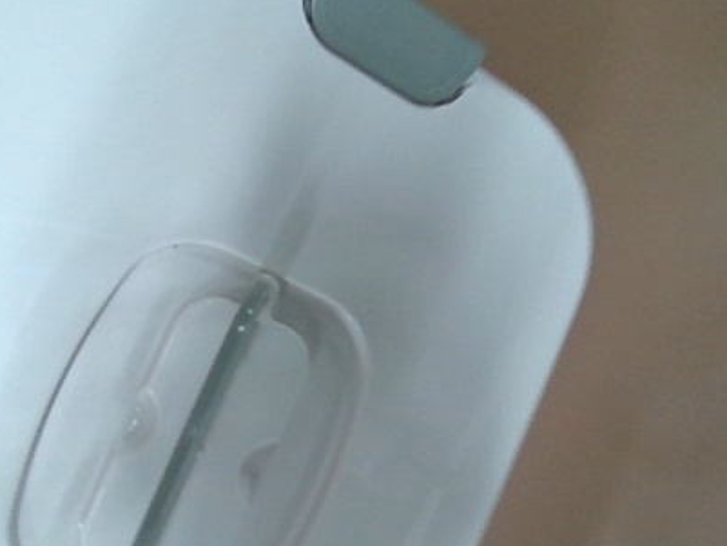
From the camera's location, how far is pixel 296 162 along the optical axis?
24.7 cm

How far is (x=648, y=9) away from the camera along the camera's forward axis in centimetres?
48.1

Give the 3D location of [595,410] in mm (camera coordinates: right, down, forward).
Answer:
(154, 93, 477)

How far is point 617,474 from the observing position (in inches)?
19.20

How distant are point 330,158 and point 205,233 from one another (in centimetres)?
5.2

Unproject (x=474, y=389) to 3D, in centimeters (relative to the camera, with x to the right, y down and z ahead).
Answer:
(4.3, 4.6, 28.0)

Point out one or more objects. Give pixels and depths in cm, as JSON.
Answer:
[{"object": "glossy white lid", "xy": [171, 213], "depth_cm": 23.1}]

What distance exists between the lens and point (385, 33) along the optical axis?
10.03 inches

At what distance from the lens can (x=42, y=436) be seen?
0.221 m

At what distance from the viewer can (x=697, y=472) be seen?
1.700ft

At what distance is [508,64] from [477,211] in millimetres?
198

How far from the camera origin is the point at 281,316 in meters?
0.254

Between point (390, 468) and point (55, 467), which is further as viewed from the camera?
point (390, 468)

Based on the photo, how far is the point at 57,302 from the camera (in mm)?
219

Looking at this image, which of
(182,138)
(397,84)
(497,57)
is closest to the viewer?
(182,138)

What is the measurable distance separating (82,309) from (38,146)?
53 millimetres

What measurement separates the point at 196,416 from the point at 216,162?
0.290 feet

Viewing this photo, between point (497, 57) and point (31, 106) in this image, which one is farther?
point (497, 57)
